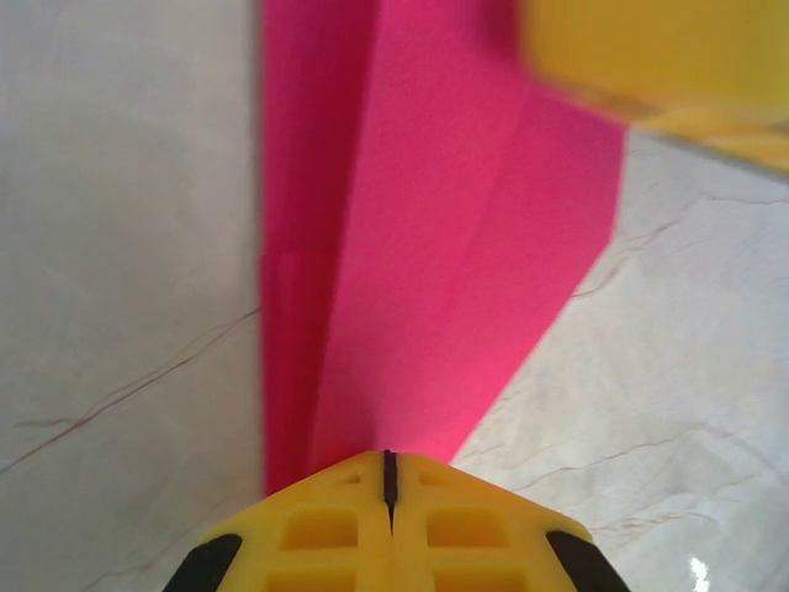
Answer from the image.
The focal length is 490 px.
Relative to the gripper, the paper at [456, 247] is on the right.
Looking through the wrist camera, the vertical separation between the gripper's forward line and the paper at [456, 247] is four centimetres up.
